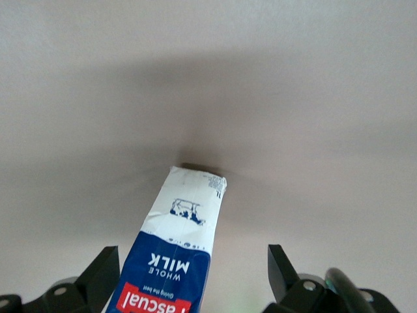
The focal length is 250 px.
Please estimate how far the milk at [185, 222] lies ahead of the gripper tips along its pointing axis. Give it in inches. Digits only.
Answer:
2.1
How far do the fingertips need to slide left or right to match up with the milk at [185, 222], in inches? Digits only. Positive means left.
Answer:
0.4
